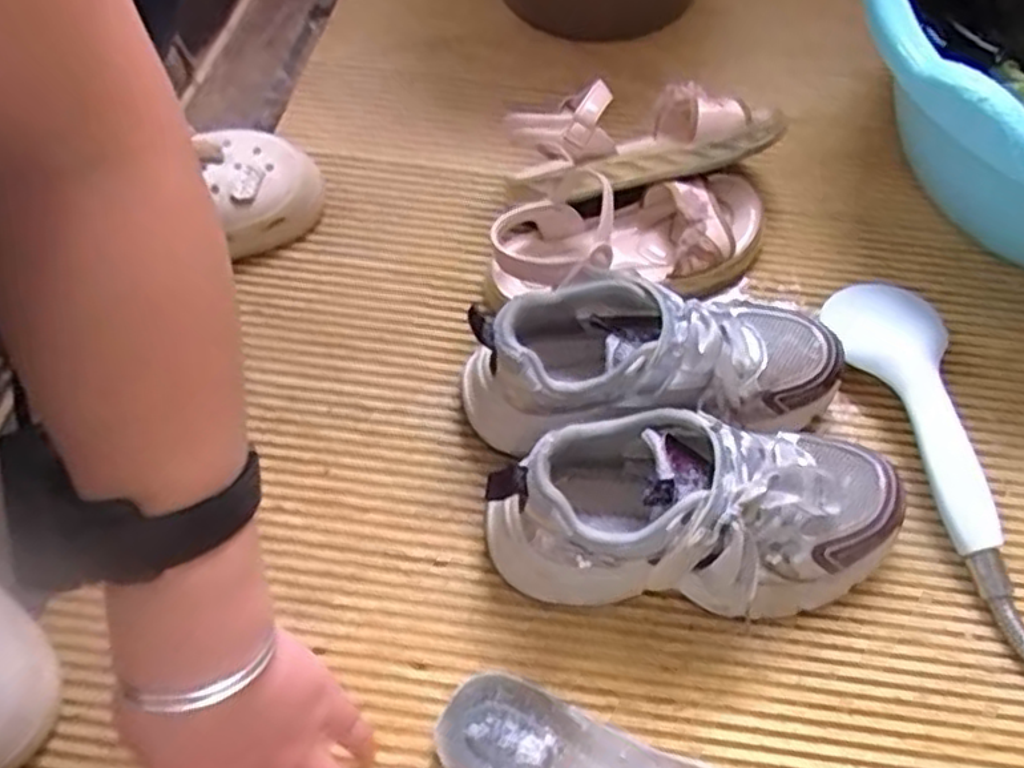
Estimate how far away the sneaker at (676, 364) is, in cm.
53.3
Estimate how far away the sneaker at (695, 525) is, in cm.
48.3
